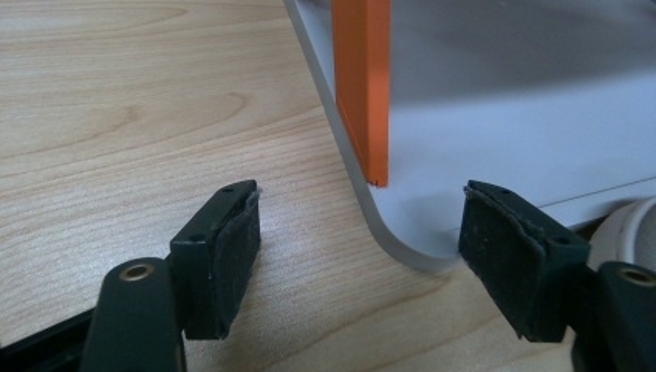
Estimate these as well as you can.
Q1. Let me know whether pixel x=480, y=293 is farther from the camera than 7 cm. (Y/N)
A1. Y

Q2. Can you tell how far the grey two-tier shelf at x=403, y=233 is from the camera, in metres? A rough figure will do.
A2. Depth: 0.11 m.

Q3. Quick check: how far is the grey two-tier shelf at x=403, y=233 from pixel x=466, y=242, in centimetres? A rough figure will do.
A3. It comes to 2 cm.

